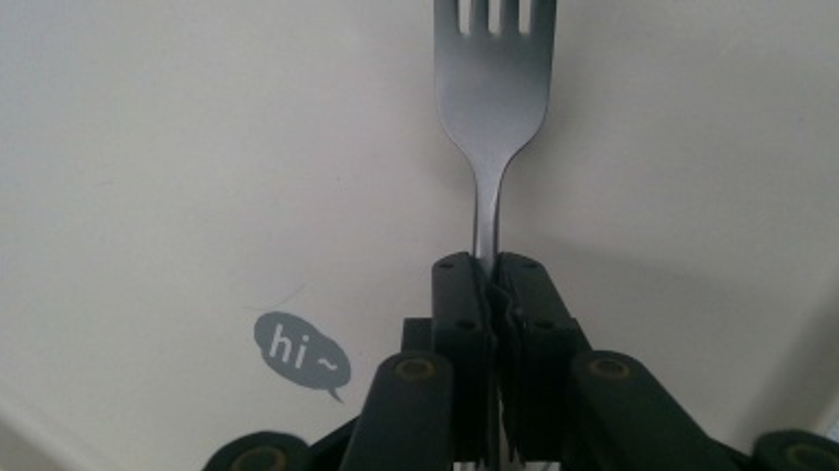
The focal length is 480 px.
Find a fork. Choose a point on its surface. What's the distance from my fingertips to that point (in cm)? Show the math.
Where the fingertips would meet: pixel (481, 290), depth ≈ 11.2 cm
Fork: pixel (491, 64), depth ≈ 9.3 cm
Ahead = object depth - fingertip depth = 9.3 - 11.2 = -1.9 cm
Right of the fingertips ≈ 0.0 cm
Down from the fingertips ≈ -4.5 cm
Total distance = sqrt(ahead^2 + right^2 + down^2) = sqrt((-1.9)^2 + 0.0^2 + (-4.5)^2) = 4.9 cm
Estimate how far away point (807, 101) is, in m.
0.103
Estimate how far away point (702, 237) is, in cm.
11.0
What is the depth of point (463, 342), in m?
0.075
